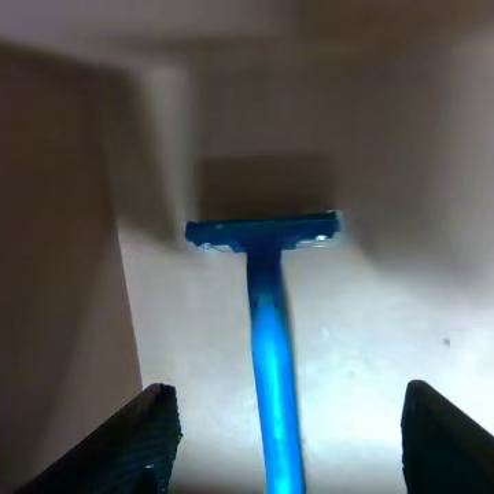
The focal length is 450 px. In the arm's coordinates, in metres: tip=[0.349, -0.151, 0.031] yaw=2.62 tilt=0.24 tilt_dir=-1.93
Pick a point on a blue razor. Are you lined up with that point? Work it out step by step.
Blue razor: at (264, 238)
Spot straight below the gripper: (279, 341)
Gap right in the image: about -0.004 m
Gap up in the image: about 0.030 m
Image right, in the arm's axes = (cos(yaw), sin(yaw)) = (cos(2.62), sin(2.62)) = (-0.867, 0.498)
Image up, in the arm's axes = (-sin(yaw), cos(yaw)) = (-0.498, -0.867)
Move = gap right * image right + gap up * image up = -0.004 * (-0.867, 0.498) + 0.030 * (-0.498, -0.867) = (-0.011, -0.028) m
Goal = tip + move = (0.349, -0.151) + (-0.011, -0.028) = (0.338, -0.179) m
Distance to move = sqrt((-0.011)^2 + (-0.028)^2) = 0.030 m
Lined up (within 0.02 m)? 0.030 >= 0.02, so no
